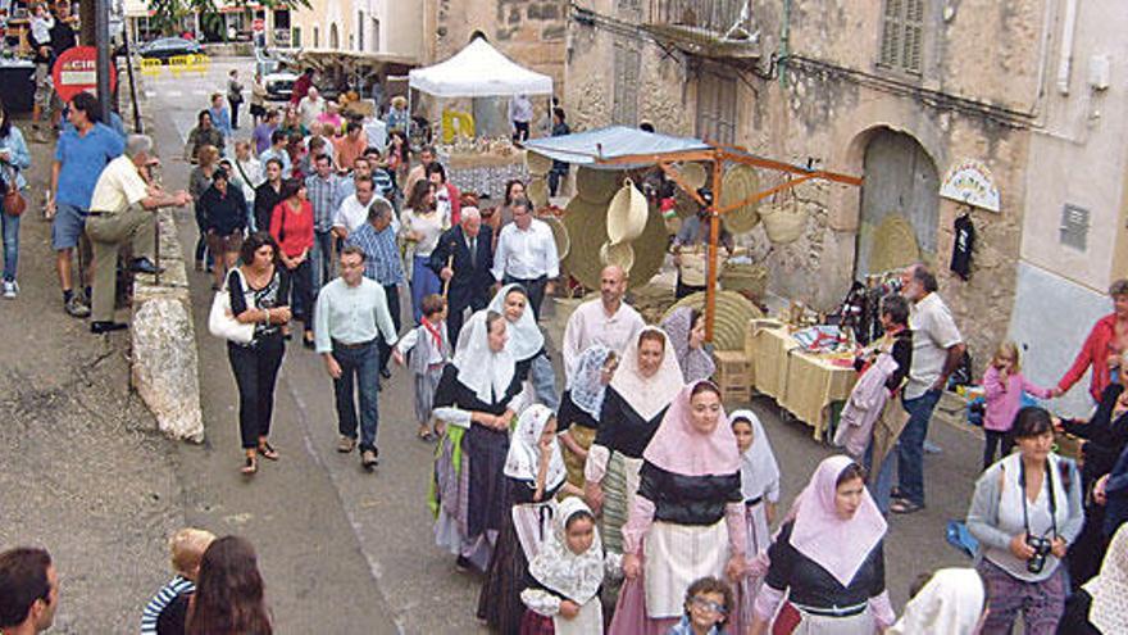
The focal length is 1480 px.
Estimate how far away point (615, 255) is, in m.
13.648
